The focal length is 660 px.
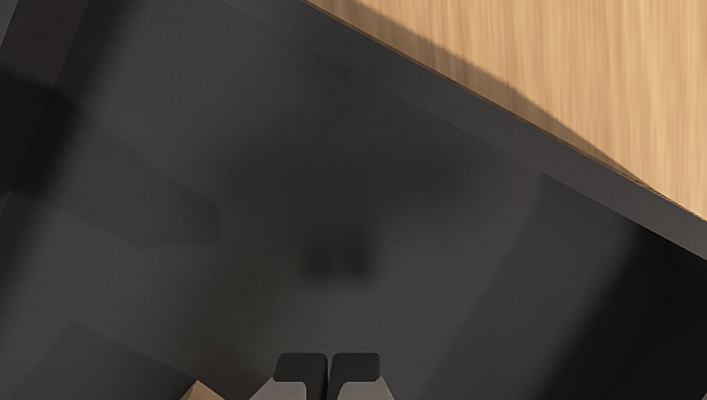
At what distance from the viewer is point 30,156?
13.9cm

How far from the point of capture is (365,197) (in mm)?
140

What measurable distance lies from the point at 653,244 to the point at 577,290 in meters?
0.019

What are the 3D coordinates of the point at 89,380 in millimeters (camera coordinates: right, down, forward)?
(-60, 41, 153)

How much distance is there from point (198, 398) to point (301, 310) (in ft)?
0.098

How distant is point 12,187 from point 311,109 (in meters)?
0.065

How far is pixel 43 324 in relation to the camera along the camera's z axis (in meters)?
0.149

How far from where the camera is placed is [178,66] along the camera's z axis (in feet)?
0.439

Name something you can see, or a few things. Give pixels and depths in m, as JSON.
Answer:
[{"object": "tray", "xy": [295, 222], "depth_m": 0.142}]

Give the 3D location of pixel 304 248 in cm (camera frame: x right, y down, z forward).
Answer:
(-1.0, 1.0, 14.4)

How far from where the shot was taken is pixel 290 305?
14.7cm

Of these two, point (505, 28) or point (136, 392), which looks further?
point (136, 392)

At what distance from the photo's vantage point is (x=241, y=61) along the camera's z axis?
133 mm

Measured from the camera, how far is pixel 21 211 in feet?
0.467

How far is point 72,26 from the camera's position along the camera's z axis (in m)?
0.129
